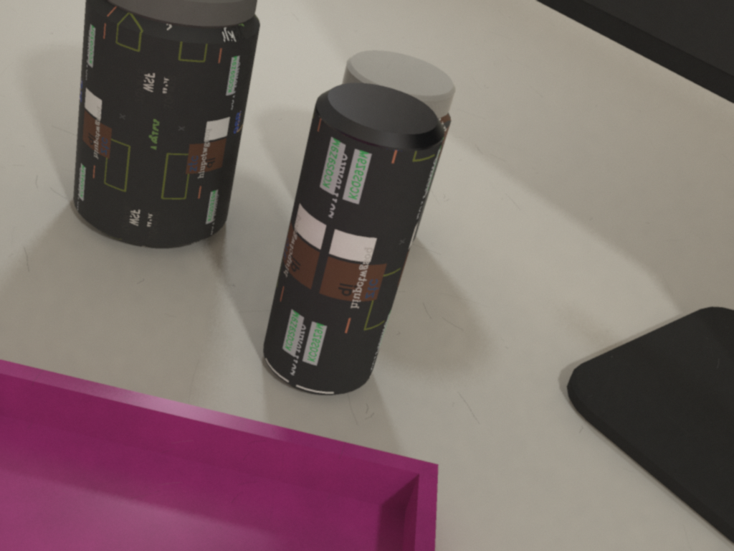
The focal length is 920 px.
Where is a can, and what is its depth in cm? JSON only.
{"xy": [350, 234], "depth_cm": 36.7}
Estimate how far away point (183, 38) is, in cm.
41.7
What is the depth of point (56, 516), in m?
0.33
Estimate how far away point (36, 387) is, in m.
0.35
